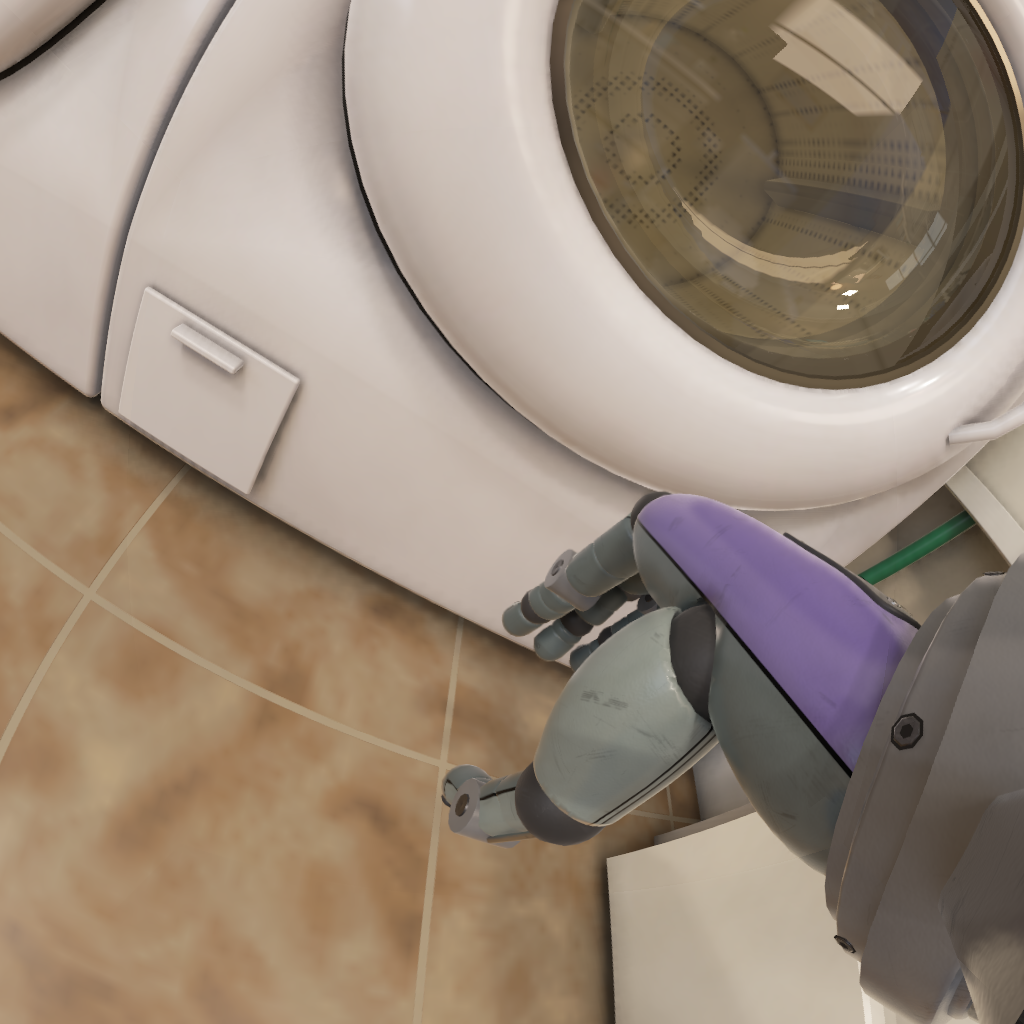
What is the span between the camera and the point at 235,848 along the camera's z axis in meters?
0.236

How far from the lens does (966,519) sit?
1.254 ft

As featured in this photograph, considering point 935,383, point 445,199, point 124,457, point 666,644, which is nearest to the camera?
point 666,644

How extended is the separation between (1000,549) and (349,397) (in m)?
0.615

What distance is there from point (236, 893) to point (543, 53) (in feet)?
1.678

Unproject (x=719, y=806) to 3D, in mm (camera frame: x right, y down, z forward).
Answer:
(271, 385, 522)

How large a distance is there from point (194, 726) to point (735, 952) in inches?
17.22

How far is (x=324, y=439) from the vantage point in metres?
0.351

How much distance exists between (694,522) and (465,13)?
0.794 feet

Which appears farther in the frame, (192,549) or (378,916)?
(192,549)

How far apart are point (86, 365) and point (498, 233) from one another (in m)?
0.383

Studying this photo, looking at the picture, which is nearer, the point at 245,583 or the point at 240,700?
the point at 240,700

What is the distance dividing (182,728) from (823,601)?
1.217 ft

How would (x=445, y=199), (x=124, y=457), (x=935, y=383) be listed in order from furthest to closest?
(x=124, y=457) → (x=935, y=383) → (x=445, y=199)

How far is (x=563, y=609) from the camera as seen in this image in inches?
6.54

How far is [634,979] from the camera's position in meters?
0.280

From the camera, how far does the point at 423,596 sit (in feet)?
1.547

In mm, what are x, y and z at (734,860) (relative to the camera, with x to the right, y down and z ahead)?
(177, 278, 294)

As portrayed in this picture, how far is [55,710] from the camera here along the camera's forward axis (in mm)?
205

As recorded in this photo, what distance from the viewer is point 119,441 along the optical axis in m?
0.357

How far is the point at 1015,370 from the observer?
8.71 inches

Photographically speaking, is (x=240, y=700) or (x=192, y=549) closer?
(x=240, y=700)

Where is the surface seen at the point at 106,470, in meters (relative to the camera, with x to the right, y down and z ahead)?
(-0.363, -0.037, 0.333)
